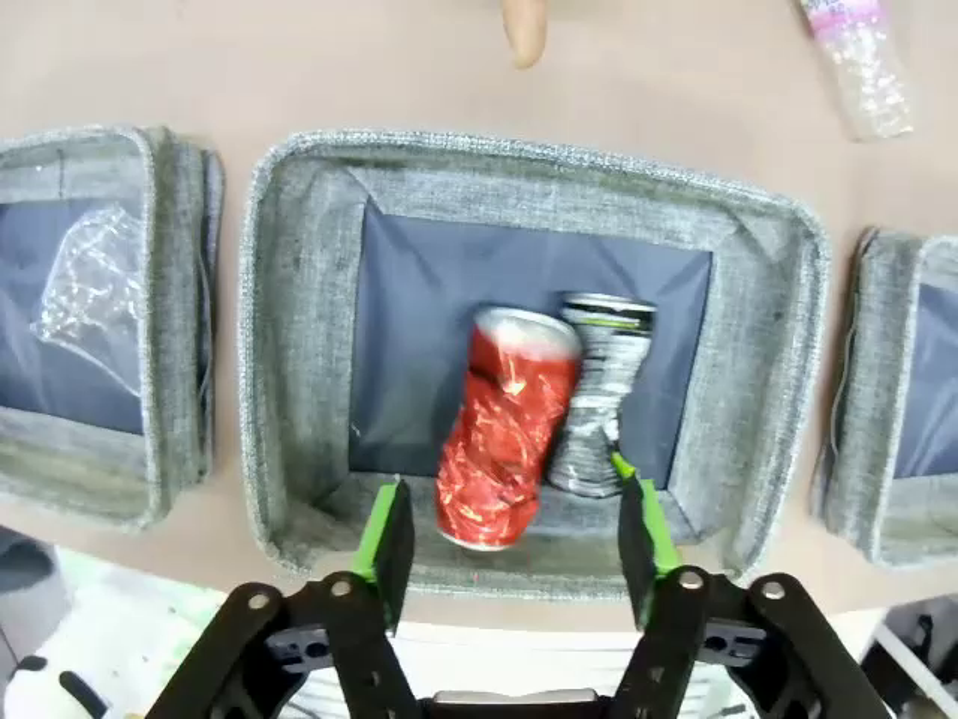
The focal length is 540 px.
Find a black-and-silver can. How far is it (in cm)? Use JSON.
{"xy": [598, 393], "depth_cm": 27.9}
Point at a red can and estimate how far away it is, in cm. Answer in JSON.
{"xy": [502, 427], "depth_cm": 25.9}
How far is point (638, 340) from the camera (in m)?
0.270
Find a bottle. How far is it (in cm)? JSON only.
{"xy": [856, 62], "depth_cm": 25.3}
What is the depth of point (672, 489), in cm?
33.2
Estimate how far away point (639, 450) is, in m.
0.330
